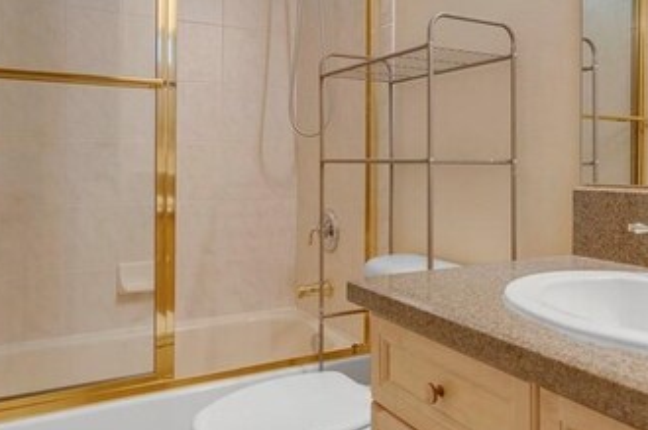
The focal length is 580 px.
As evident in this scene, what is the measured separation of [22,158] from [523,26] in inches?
71.7

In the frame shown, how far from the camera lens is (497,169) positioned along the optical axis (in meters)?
1.52

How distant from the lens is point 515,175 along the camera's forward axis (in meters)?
1.45

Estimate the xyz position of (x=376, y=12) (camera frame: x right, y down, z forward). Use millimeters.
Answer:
(194, -738, 2057)

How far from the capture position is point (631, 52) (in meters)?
1.15

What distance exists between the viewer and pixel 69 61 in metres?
2.20

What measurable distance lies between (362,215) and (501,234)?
743 mm

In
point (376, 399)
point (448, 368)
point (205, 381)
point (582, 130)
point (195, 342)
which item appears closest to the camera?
point (448, 368)

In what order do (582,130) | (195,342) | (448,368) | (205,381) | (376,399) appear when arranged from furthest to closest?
(195,342) → (205,381) → (582,130) → (376,399) → (448,368)

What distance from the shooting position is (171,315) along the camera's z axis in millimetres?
2013

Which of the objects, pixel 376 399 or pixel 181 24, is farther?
pixel 181 24

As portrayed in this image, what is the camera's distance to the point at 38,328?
2.27m

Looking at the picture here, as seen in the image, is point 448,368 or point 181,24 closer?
point 448,368

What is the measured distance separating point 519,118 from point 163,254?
126 centimetres

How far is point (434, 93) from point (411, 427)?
3.72 feet

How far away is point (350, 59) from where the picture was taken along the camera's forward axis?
86.3 inches

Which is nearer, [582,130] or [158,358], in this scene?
[582,130]

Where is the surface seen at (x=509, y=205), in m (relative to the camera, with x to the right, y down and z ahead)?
(0.49, -0.03, 1.48)

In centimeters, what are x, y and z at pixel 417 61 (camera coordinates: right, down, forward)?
(30, -48, 177)

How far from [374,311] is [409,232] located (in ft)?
3.46

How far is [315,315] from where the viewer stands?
2.51m

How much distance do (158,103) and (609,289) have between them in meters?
1.54

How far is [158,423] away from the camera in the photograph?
72.4 inches
